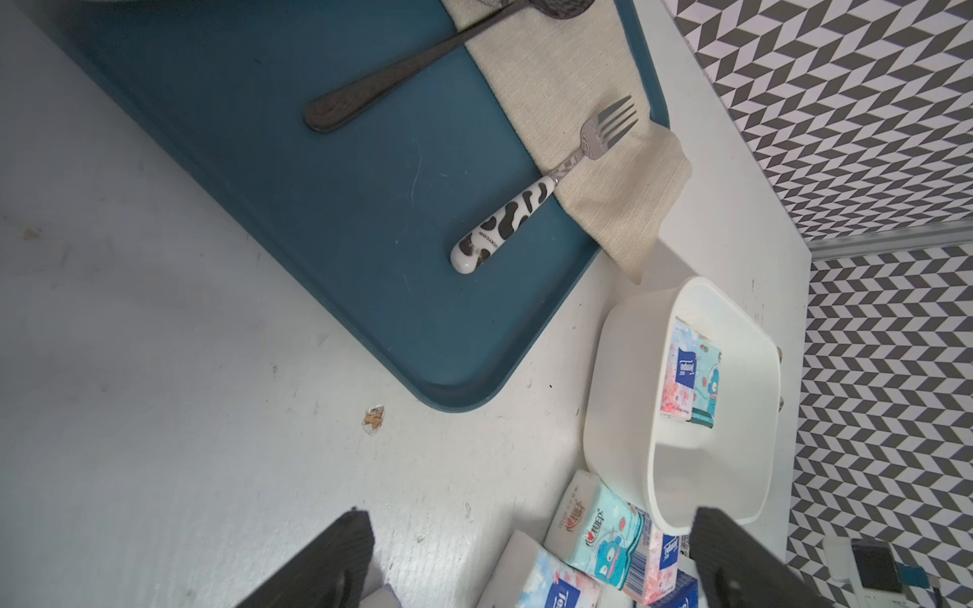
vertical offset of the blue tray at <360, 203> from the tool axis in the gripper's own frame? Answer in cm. 6.2 centimetres up
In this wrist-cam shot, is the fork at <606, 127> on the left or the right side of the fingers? Right
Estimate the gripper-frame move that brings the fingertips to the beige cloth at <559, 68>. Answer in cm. 3.3 centimetres to the right, 12.5 centimetres up, 20.4 centimetres forward
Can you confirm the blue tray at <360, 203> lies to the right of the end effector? No
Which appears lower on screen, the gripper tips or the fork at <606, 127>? The gripper tips
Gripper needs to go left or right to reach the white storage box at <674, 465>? Right
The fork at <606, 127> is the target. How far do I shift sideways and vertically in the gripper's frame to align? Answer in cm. 7.0 centimetres to the right, 9.3 centimetres up
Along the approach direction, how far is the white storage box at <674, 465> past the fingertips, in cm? 19.1 centimetres
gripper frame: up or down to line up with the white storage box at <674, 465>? Down
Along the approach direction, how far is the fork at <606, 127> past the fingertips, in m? 0.215 metres
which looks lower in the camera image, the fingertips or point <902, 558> Point <902, 558>
